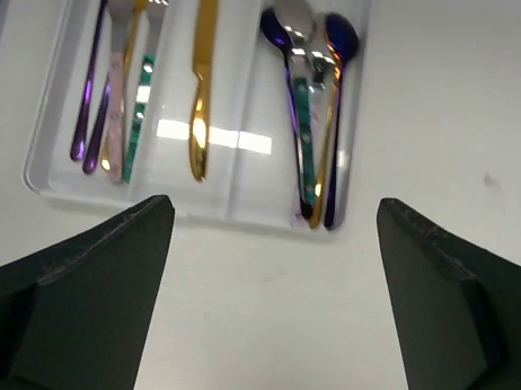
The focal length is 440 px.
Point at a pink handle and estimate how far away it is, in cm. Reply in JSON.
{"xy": [116, 70], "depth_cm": 39.0}
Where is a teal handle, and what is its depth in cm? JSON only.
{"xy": [301, 89], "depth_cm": 40.2}
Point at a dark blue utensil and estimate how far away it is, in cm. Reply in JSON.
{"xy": [342, 36], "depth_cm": 41.3}
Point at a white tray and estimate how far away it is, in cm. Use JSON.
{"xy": [248, 187], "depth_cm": 40.2}
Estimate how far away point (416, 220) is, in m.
0.118
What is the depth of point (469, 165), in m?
0.433
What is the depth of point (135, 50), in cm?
40.1
